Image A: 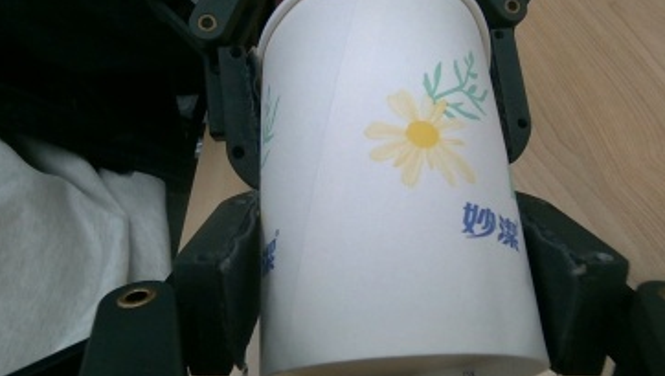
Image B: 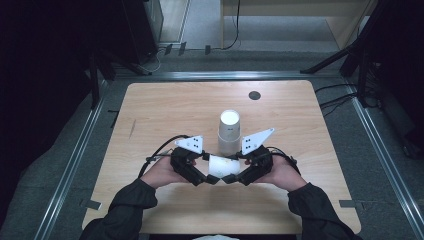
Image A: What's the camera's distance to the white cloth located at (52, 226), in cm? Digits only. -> 26.2
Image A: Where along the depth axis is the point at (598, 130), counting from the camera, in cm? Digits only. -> 24.1
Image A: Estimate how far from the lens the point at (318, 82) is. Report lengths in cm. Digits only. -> 7.5
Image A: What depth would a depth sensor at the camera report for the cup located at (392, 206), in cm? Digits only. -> 6.2
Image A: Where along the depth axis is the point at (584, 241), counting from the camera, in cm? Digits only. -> 6.6
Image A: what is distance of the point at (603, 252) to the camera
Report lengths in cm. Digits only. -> 6.2
